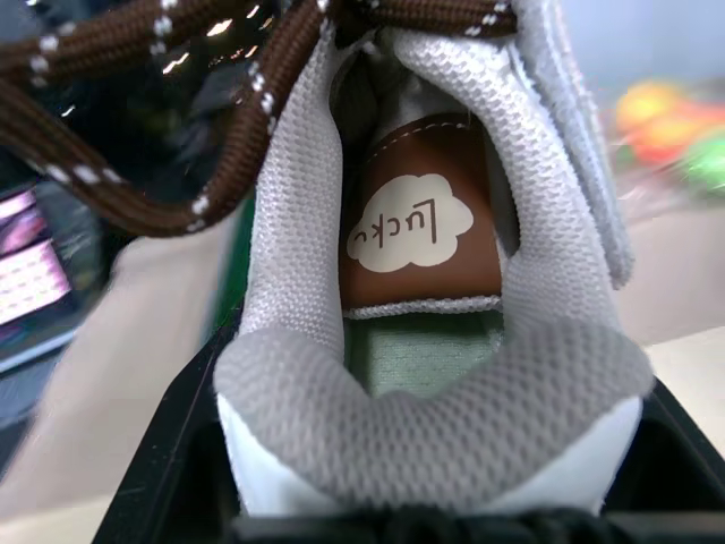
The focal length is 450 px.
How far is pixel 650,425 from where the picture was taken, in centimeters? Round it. 7 centimeters
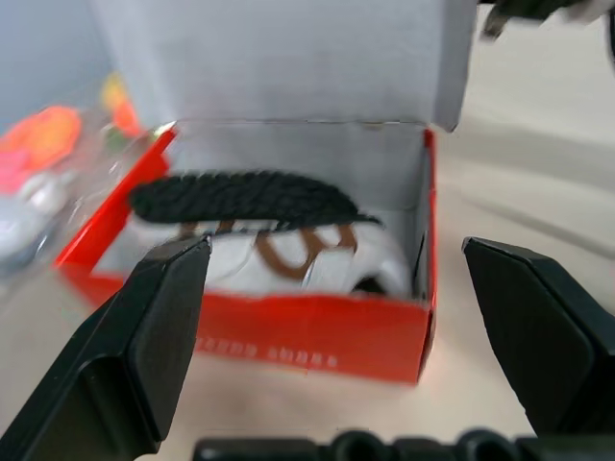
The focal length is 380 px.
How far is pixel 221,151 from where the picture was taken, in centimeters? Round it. 30 centimeters
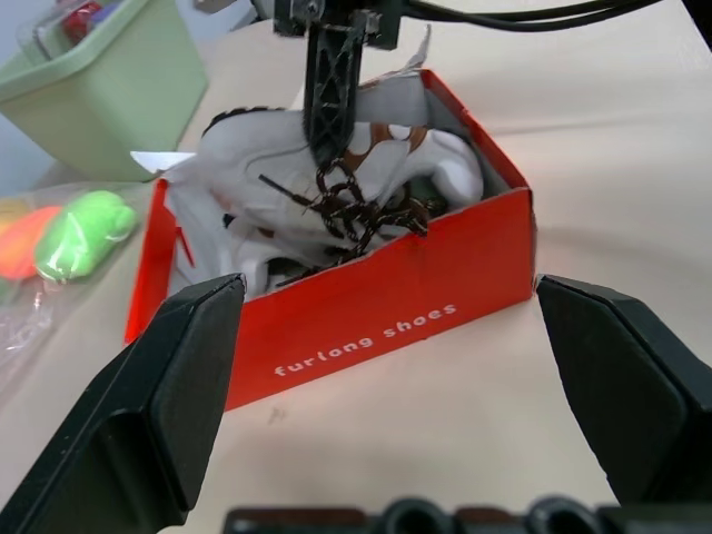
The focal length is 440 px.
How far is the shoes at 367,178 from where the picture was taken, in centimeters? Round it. 21 centimeters
